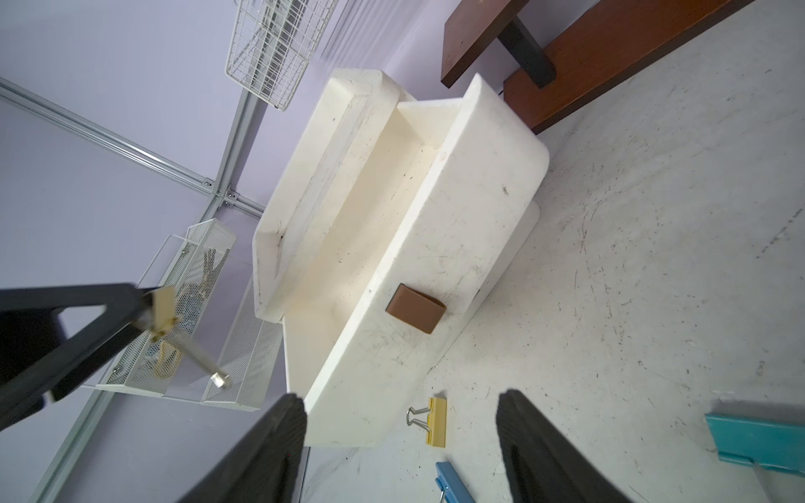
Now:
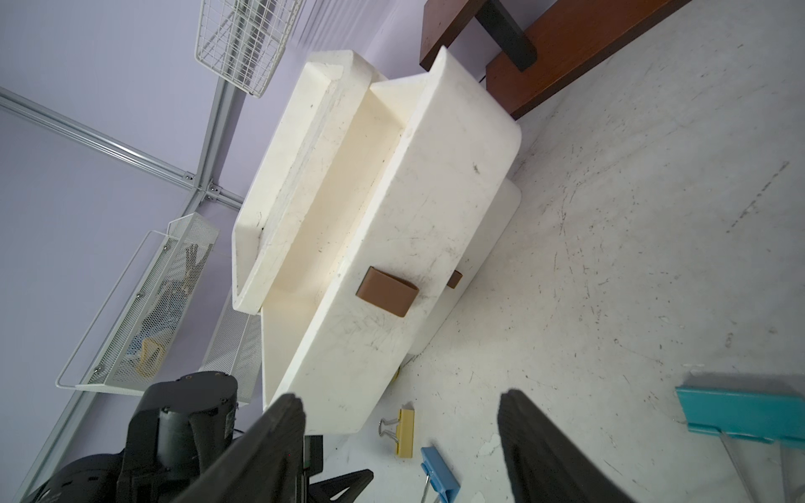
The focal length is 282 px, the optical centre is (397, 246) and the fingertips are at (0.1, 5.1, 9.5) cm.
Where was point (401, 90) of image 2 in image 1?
[431, 112]
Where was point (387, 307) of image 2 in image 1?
[414, 323]
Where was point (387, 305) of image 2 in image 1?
[415, 321]
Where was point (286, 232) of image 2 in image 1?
[311, 244]
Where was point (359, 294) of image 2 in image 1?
[388, 310]
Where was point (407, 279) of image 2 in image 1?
[435, 296]
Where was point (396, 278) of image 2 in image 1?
[425, 296]
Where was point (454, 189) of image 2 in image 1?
[483, 210]
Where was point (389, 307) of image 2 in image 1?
[416, 323]
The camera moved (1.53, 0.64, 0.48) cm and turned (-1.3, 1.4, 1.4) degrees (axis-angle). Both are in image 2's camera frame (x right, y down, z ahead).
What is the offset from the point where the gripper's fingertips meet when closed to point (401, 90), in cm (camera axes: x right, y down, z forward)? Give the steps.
In image 1: (431, 112)
Lens distortion: small
Corrected for the turn = (431, 112) rotated by (1.3, -1.4, -1.4) degrees = (421, 104)
Shift in x = 421 - 401 = 20 px
Pixels from centre = 421 - 397 = 24 px
Depth = (focal length * move right - pixels from centre * move ahead) / shift = (282 * 1.53 - 24 * 0.48) / 20 = (431.46 - 11.52) / 20 = 419.94 / 20 = 21.0 cm
Right of the camera: about 0.3 cm
Down from the camera: about -10.8 cm
From the fingertips = (right, down, depth) - fingertips = (0.3, -10.8, 21.0) - (0.1, 5.1, 9.5) = (0.2, -15.9, 11.5) cm
Between the fingers? no
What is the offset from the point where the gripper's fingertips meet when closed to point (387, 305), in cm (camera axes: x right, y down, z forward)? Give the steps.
In image 1: (415, 321)
Lens distortion: small
Corrected for the turn = (415, 321) rotated by (1.3, -1.4, -1.4) degrees = (410, 314)
Shift in x = 410 - 387 = 23 px
Pixels from centre = 410 - 397 = 13 px
Depth = (focal length * move right - pixels from centre * move ahead) / shift = (282 * 1.53 - 13 * 0.48) / 23 = (431.46 - 6.24) / 23 = 425.22 / 23 = 18.5 cm
Right of the camera: about -0.7 cm
Down from the camera: about 3.6 cm
From the fingertips = (right, down, depth) - fingertips = (-0.7, 3.6, 18.5) - (0.1, 5.1, 9.5) = (-0.8, -1.5, 9.0) cm
Between the fingers? no
